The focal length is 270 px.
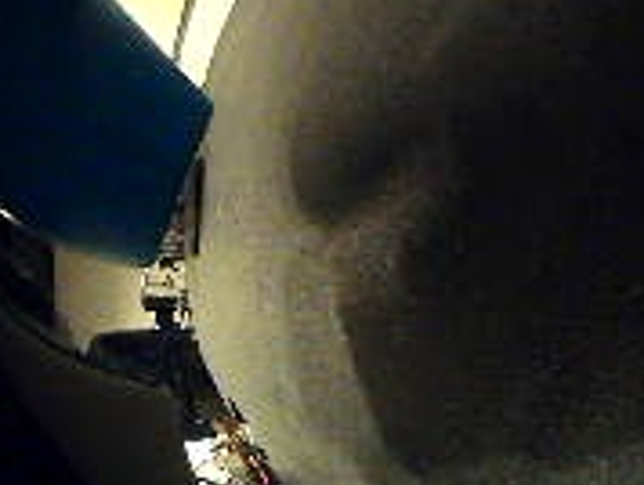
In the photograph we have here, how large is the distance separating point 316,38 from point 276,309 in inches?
4.59

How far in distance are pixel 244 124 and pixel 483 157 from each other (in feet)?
0.600

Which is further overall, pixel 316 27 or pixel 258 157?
pixel 258 157

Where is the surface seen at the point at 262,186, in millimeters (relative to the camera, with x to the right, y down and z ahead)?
(-30, -26, 141)

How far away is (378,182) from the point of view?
0.208 ft

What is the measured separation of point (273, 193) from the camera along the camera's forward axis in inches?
4.99

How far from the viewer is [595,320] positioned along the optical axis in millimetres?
27

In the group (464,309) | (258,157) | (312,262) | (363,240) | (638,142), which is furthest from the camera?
(258,157)

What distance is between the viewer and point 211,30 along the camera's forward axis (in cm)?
81.1

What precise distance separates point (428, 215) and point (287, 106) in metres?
0.094

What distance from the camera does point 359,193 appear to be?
0.070m

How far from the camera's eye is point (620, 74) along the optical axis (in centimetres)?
1.6

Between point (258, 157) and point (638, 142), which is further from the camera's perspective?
point (258, 157)

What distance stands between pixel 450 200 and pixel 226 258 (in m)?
0.200

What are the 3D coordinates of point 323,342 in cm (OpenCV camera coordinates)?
(-0.1, 3.2, 9.3)

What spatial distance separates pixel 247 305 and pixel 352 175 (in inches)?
4.80

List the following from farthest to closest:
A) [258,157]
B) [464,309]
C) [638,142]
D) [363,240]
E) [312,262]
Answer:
1. [258,157]
2. [312,262]
3. [363,240]
4. [464,309]
5. [638,142]

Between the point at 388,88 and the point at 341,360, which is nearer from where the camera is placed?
the point at 388,88

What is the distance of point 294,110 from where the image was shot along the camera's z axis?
11.1 centimetres

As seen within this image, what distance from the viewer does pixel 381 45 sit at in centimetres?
6.0

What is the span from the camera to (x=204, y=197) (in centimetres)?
36.4

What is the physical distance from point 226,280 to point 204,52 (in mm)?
1082

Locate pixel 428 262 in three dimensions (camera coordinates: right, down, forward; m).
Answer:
(0.020, 0.005, 0.052)
